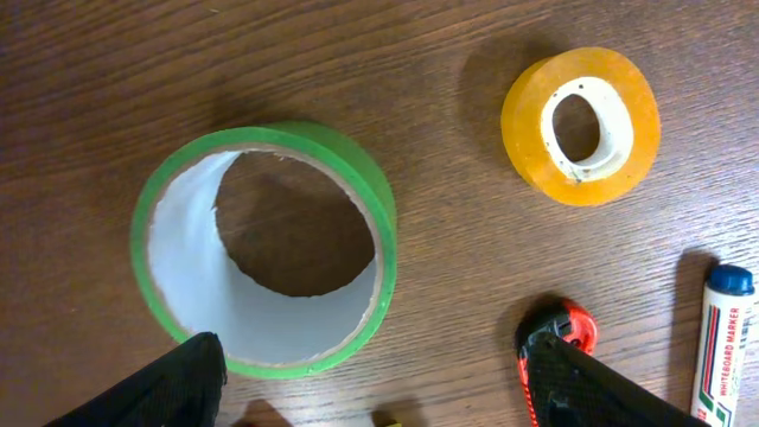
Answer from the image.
Camera frame vertical offset sign from the tool axis for the yellow tape roll seen at [581, 125]: up
the green roll seen at [263, 250] side-to-side offset relative to the gripper: 54 mm left
sideways alignment to the blue-capped whiteboard marker seen at [721, 344]: 150 mm right
sideways alignment to the yellow tape roll seen at [581, 125]: 83 mm right
gripper advance to level with the blue-capped whiteboard marker seen at [721, 344]: 54 mm
the green roll seen at [263, 250] depth along approach from the jaw tips: 83 mm
